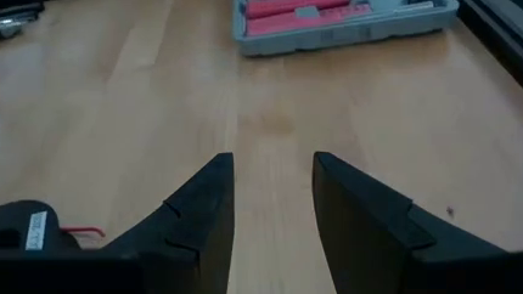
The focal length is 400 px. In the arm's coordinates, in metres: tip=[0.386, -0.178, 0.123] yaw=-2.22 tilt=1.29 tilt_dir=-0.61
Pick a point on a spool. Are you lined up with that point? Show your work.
Spool: pixel (7, 227)
Where the gripper would land if it went straight down: below the picture
Offset right in the picture ≈ -0.157 m
Offset up in the picture ≈ 0.061 m
Picture right, in the arm's axes = (cos(yaw), sin(yaw)) = (cos(-2.22), sin(-2.22)) = (-0.605, -0.797)
Picture up, in the arm's axes = (-sin(yaw), cos(yaw)) = (0.797, -0.605)
Move = offset right × picture right + offset up × picture up = -0.157 × (-0.605, -0.797) + 0.061 × (0.797, -0.605) = (0.144, 0.088) m
Target = tip + move = (0.386, -0.178) + (0.144, 0.088) = (0.530, -0.090) m
Length of the move = √(0.144² + 0.088²) = 0.169 m
Lined up (within 0.02 m)? 0.169 ≥ 0.02, so no
